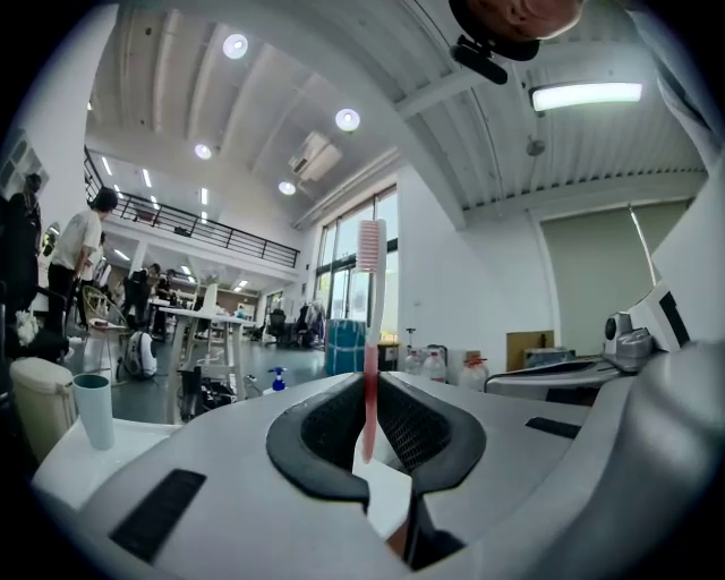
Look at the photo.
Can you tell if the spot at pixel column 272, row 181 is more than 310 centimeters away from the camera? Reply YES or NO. YES
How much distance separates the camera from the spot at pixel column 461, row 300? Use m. 2.243 meters, roughly.
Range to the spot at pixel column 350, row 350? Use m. Its depth is about 2.361 meters.
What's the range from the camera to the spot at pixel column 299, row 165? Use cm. Looks like 356.1 centimeters.
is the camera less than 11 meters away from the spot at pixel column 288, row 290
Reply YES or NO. YES
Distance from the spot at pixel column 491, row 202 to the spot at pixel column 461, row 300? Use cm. Looks like 154.5 centimeters.
